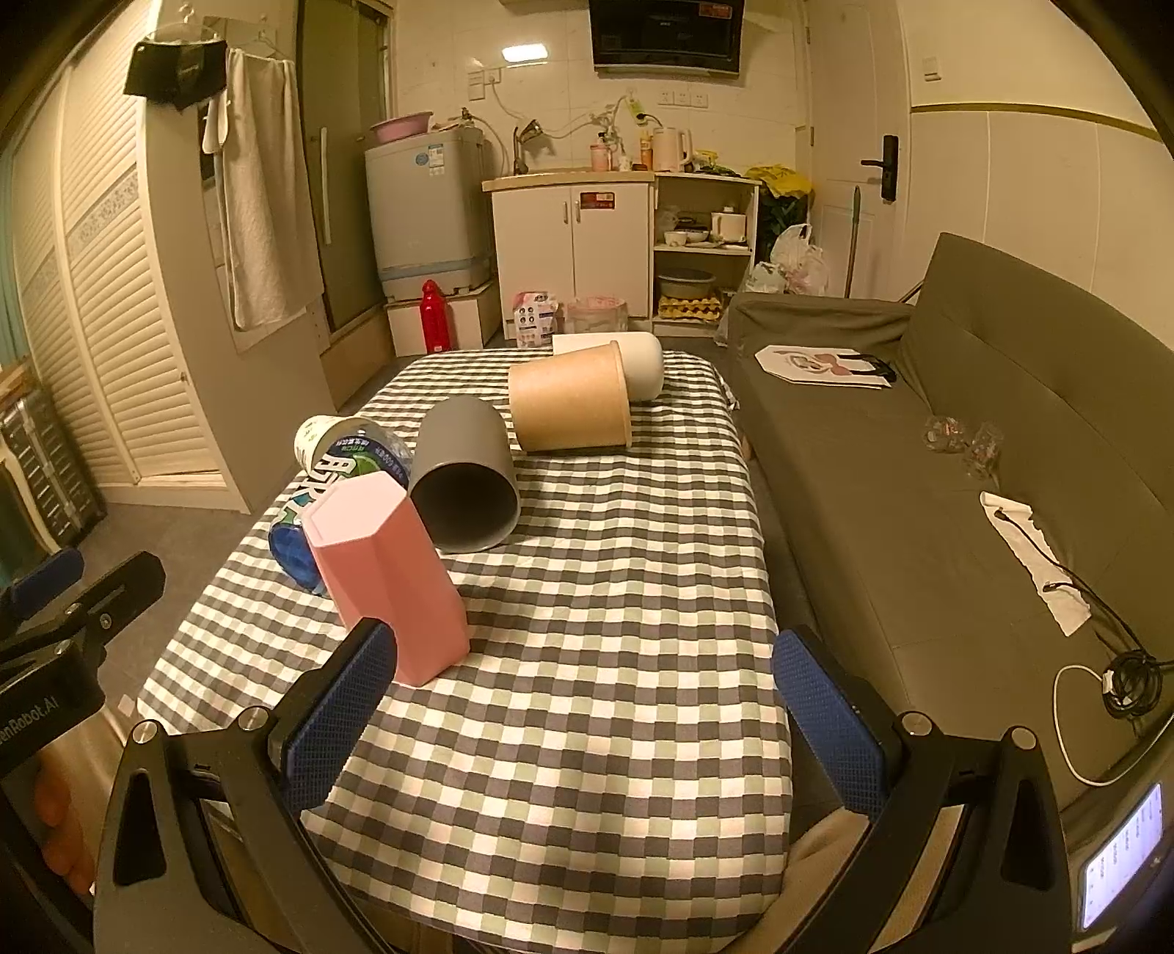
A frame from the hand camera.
Input: So that the arms' paths don't cross, which object should the right-hand arm in the image handle, the brown paper cup seen at 569,402 or the pink cup seen at 376,558?
Output: the brown paper cup
Input: Suppose a laser rangefinder on the camera measures both. Which reflection returns sooner, the pink cup seen at 376,558 or the gray cup seen at 462,488?
Output: the pink cup
Input: To bring the camera into contact with one of the pink cup seen at 376,558 or the gray cup seen at 462,488, which needs less travel?
Output: the pink cup
Input: If paper is unrolled rightward across the image from beyond both, which of the brown paper cup seen at 569,402 or the pink cup seen at 376,558 vanishes under it first?
Output: the pink cup
